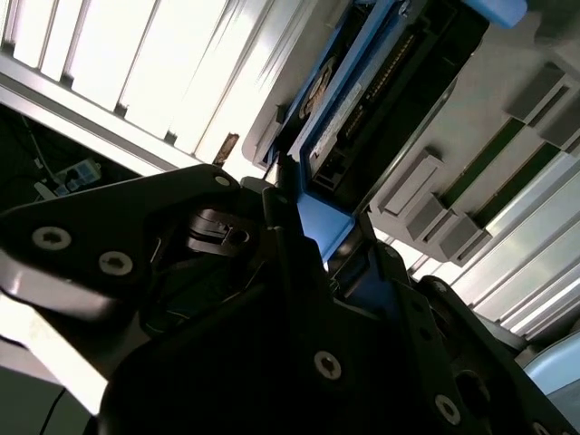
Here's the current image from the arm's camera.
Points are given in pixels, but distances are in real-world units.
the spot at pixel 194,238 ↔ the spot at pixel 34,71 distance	231 millimetres.
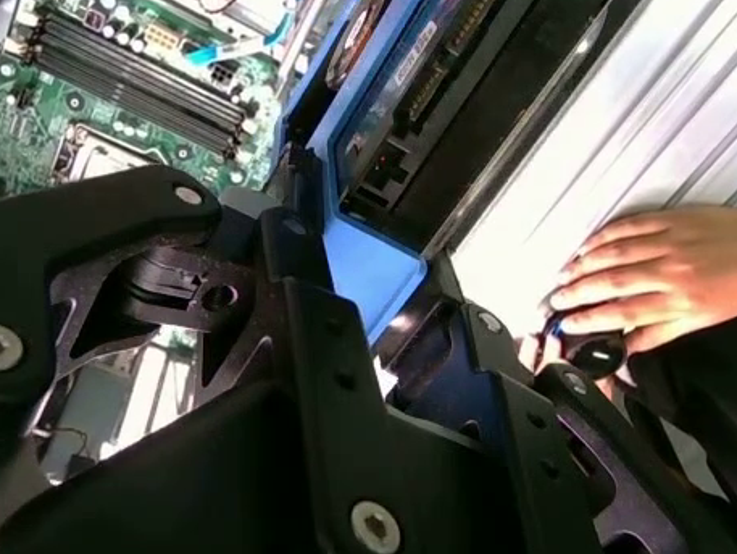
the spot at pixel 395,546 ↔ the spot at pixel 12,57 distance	401 millimetres.
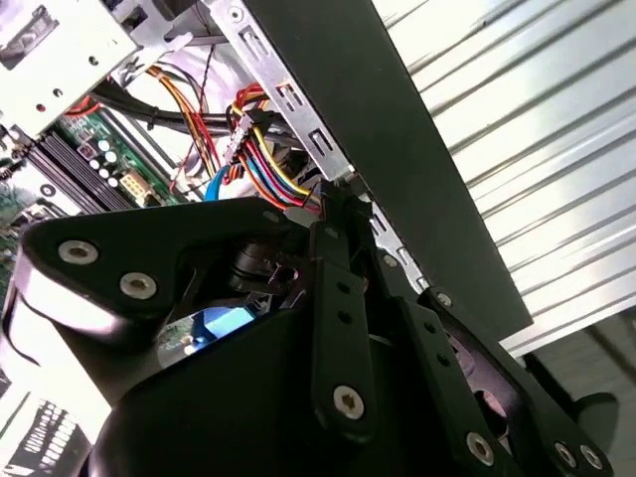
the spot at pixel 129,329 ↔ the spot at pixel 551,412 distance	92 millimetres.
